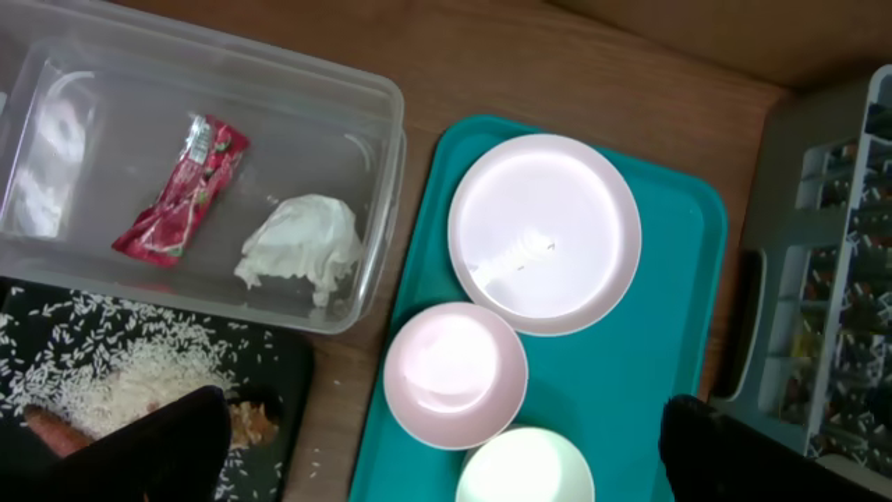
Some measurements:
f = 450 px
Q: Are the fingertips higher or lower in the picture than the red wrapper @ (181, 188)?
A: lower
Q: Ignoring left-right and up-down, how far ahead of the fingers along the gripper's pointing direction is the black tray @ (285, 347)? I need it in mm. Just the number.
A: 250
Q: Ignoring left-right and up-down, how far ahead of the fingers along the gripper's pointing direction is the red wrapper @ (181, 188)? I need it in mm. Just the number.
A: 291
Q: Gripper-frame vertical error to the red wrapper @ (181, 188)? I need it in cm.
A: down 4.6
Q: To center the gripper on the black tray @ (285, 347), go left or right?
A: left
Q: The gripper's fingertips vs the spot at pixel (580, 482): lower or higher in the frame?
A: higher
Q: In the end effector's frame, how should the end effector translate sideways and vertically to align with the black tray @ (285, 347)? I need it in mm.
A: left 144, down 180
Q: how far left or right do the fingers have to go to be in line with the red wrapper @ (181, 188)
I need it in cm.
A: left 22.3
